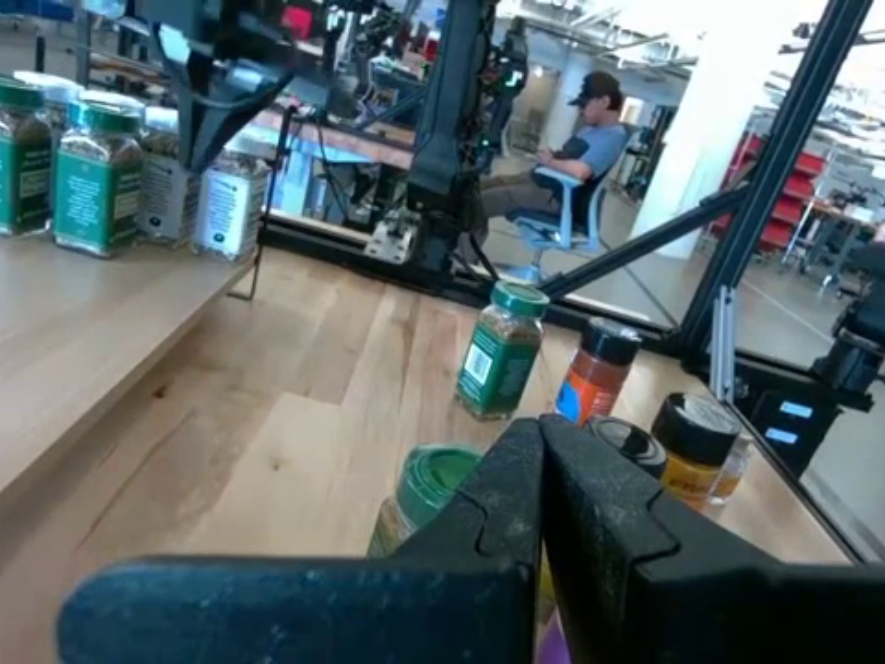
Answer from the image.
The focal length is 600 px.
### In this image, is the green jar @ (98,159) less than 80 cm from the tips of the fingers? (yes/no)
yes

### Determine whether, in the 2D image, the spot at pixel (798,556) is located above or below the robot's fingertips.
below

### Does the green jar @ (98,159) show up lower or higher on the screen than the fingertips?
higher

